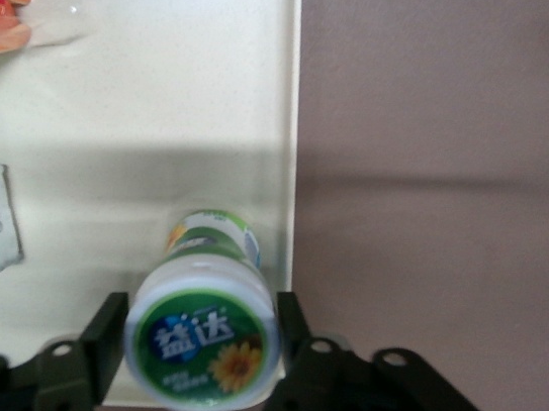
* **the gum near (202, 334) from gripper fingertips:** 28 millimeters
